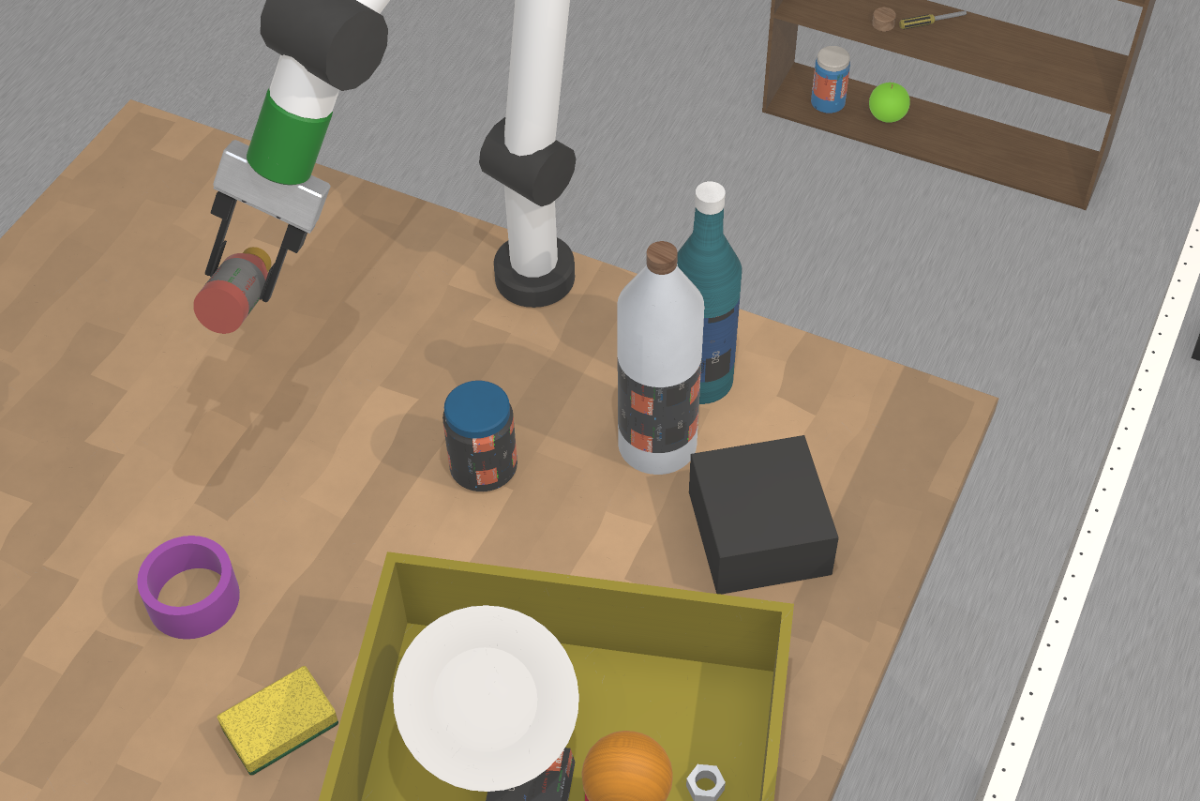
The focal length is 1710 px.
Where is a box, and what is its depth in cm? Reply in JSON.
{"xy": [762, 515], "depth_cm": 175.6}
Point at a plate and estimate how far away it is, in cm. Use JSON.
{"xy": [486, 698], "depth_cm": 160.3}
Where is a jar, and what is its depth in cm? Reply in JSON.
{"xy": [480, 436], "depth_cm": 178.6}
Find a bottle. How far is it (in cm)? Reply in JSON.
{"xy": [715, 289], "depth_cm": 178.8}
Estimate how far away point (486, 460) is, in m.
1.815
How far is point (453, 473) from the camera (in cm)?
186.1
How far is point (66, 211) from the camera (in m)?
2.136
